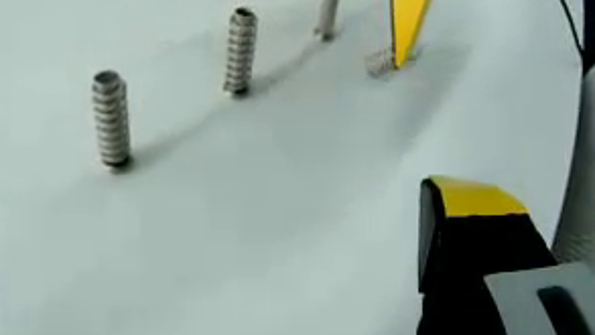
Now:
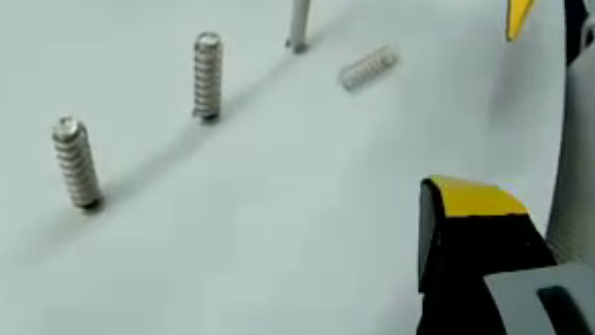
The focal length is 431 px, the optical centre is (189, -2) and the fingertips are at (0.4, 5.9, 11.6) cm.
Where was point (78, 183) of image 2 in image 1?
[111, 139]
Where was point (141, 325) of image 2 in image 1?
[162, 284]
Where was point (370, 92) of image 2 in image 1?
[395, 81]
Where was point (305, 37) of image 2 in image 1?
[334, 26]
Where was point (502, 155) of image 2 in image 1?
[518, 152]
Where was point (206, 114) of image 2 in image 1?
[236, 88]
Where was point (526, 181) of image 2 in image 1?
[541, 177]
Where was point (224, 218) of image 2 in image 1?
[249, 186]
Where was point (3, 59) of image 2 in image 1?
[35, 31]
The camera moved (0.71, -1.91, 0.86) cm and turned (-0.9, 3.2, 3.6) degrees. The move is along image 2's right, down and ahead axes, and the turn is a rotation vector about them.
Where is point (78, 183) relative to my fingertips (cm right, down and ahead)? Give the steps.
In image 1: (111, 139)
Lens distortion: too large to triangulate
Depth ≈ 18.1 cm
Right of the camera ≈ -5.2 cm
Down from the camera ≈ 8.6 cm
Offset = (right, down, depth) - fingertips = (-5.2, 8.6, 18.1) - (0.4, 5.9, 11.6) = (-5.6, 2.7, 6.5) cm
Would closing now pinch that exact spot? no
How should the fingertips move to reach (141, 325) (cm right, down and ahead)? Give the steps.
In image 1: (162, 284)
Lens distortion: too large to triangulate
Depth ≈ 13.8 cm
Right of the camera ≈ -2.0 cm
Down from the camera ≈ 13.4 cm
Offset = (right, down, depth) - fingertips = (-2.0, 13.4, 13.8) - (0.4, 5.9, 11.6) = (-2.4, 7.5, 2.2) cm
Would closing now pinch that exact spot? no
